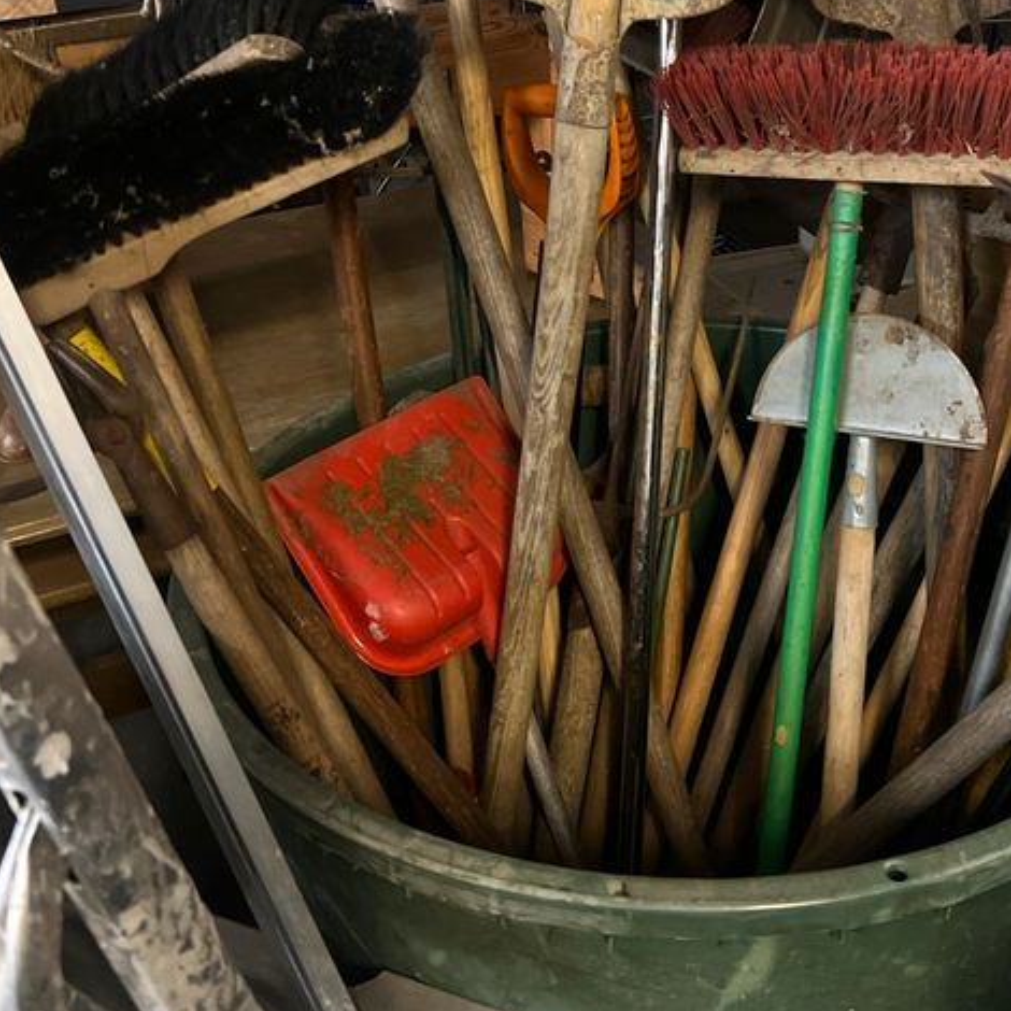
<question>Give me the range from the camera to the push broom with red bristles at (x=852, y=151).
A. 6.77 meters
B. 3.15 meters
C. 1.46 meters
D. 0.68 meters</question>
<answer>C.</answer>
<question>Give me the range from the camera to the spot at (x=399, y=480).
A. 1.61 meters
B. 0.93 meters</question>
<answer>A.</answer>
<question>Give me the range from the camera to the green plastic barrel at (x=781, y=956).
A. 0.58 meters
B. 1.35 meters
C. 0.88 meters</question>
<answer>B.</answer>
